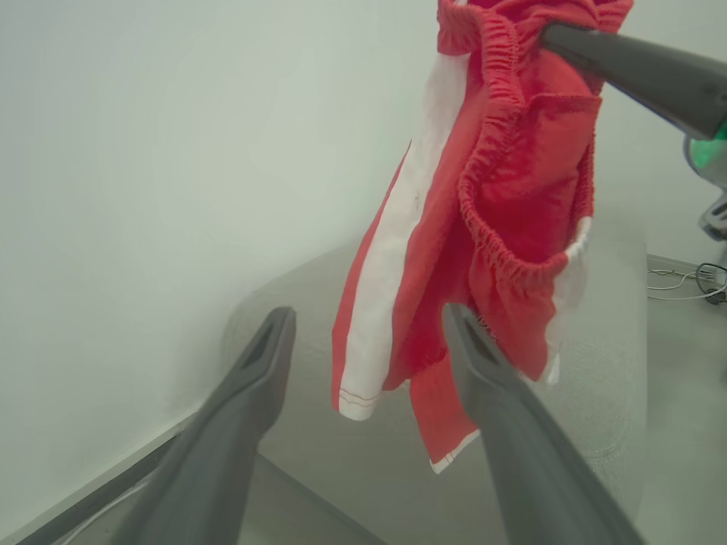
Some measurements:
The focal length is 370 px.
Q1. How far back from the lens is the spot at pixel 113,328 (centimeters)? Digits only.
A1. 56.1

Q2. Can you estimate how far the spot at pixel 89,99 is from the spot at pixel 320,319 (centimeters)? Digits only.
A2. 39.6

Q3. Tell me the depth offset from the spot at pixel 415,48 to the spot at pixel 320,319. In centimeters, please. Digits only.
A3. -42.6

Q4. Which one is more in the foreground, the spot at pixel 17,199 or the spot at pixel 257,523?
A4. spot at pixel 17,199

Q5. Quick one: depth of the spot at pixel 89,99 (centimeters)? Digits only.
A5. 45.9

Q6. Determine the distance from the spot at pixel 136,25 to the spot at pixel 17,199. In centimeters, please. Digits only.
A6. 25.9

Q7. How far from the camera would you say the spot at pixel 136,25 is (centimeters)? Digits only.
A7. 47.2

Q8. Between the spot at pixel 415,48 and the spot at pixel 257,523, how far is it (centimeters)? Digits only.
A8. 108.5

